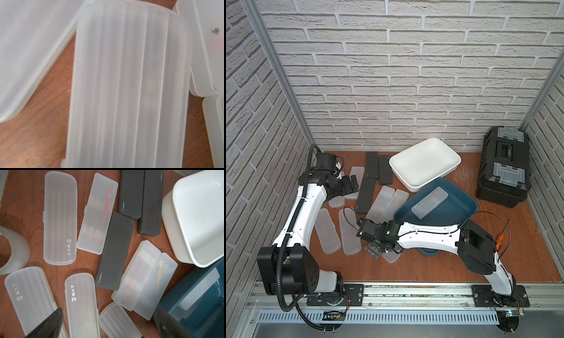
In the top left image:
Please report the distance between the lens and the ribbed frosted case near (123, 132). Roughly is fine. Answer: approximately 106 millimetres
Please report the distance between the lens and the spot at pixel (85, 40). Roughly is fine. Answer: approximately 113 millimetres
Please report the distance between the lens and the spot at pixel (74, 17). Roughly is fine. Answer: approximately 129 millimetres
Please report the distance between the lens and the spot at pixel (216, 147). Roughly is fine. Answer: approximately 130 millimetres
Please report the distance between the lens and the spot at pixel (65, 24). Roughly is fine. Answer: approximately 129 millimetres
